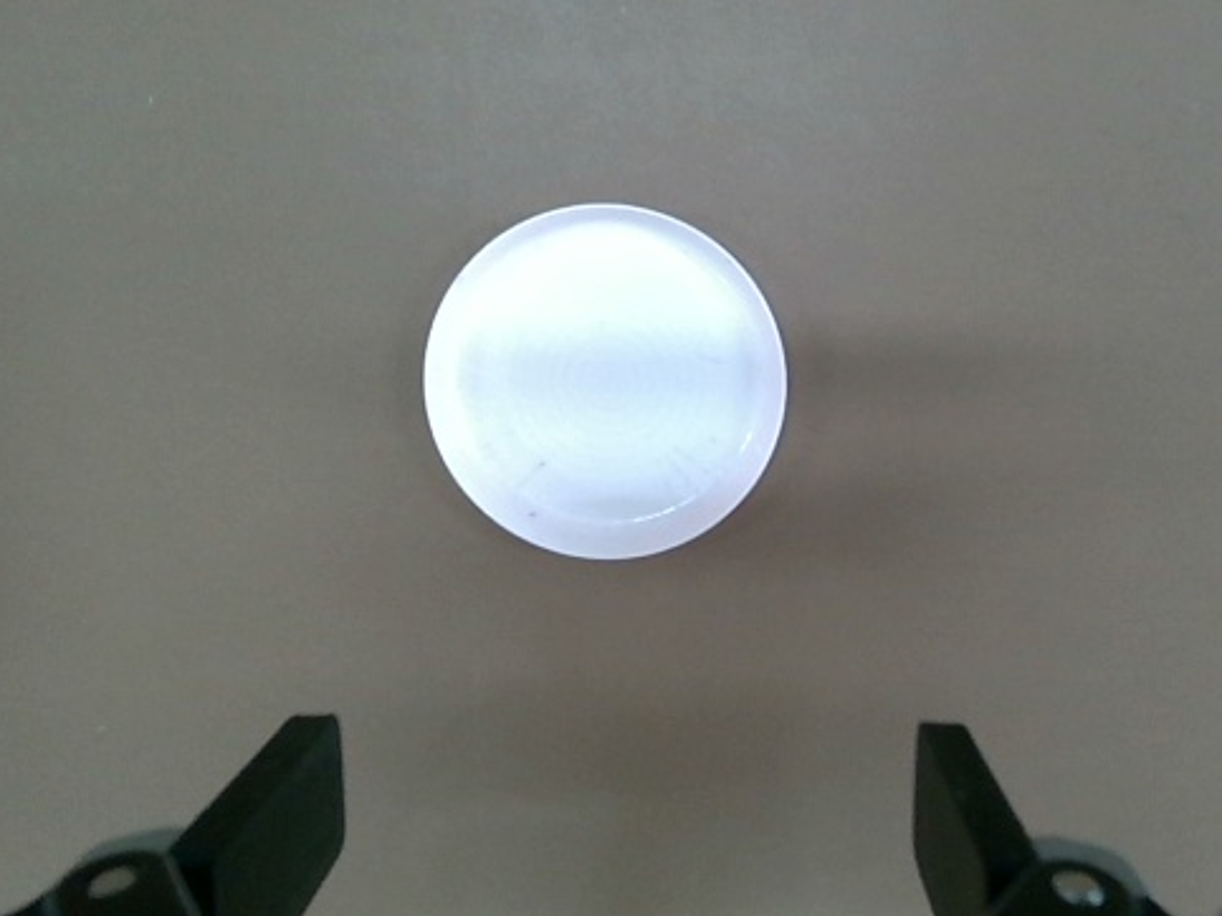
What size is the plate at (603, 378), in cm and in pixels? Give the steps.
Real size ≈ 18.5 cm
Opposite edges: (423, 382), (785, 382)
Size in pixels = 785 − 423 = 362 px
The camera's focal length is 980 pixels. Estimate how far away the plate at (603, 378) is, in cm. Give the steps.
Distance = focal length × real size ÷ size in pixels = 980 × 18.5 ÷ 362 = 50.1 cm
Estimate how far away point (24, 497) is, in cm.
51.9
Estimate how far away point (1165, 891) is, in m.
0.565
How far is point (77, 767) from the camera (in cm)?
54.5
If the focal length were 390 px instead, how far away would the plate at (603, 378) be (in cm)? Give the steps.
Distance = focal length × real size ÷ size in pixels = 390 × 18.5 ÷ 362 = 19.9 cm
